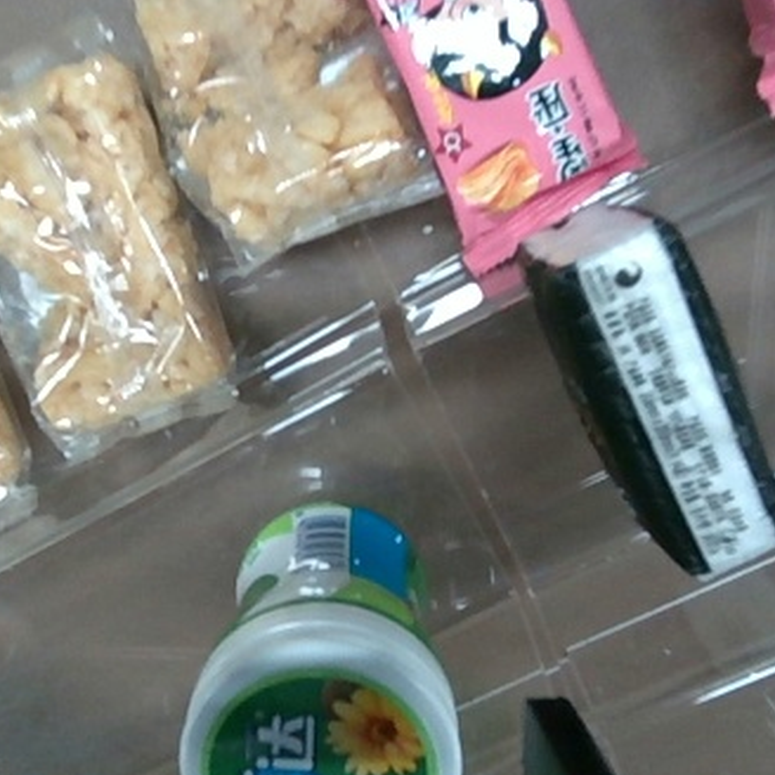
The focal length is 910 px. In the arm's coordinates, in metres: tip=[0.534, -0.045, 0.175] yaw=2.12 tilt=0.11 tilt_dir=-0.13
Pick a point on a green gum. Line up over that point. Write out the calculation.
Green gum: pixel (322, 733)
Where the gripper would land: (280, 648)
Offset right in the picture ≈ 0.009 m
Offset up in the picture ≈ -0.015 m
Picture right, in the arm's axes = (cos(yaw), sin(yaw)) = (cos(2.12), sin(2.12)) = (-0.522, 0.853)
Picture up, in the arm's axes = (-sin(yaw), cos(yaw)) = (-0.853, -0.522)
Move = offset right × picture right + offset up × picture up = 0.009 × (-0.522, 0.853) + (-0.015) × (-0.853, -0.522) = (0.008, 0.016) m
Target = tip + move = (0.534, -0.045) + (0.008, 0.016) = (0.542, -0.029) m
Length of the move = √(0.008² + 0.016²) = 0.018 m
Already lined up (within 0.02 m)? 0.018 < 0.02, so yes
